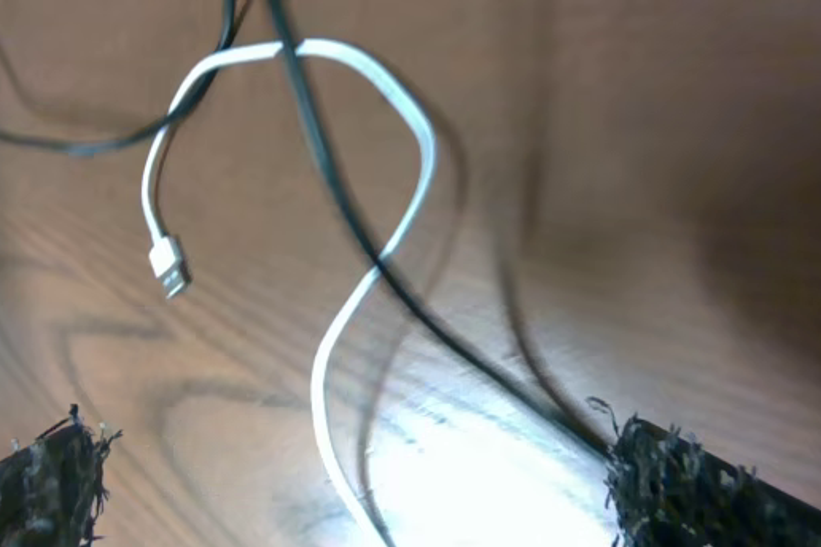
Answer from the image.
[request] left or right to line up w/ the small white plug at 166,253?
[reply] Left
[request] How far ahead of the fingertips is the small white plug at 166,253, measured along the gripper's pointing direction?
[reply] 16.1cm
